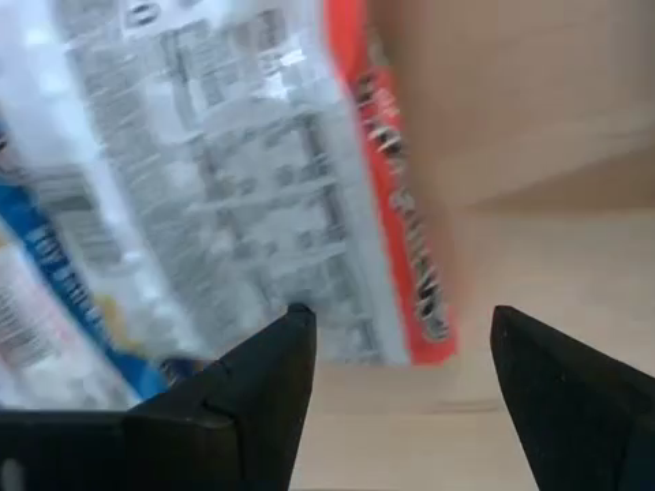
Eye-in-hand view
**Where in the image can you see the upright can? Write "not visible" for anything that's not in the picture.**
not visible

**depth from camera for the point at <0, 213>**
Around 14.7 centimetres

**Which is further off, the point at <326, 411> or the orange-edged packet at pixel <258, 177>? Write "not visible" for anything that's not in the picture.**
The point at <326, 411>

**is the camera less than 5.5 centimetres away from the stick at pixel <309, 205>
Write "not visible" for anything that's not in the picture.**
not visible

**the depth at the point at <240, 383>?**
Around 6.8 centimetres

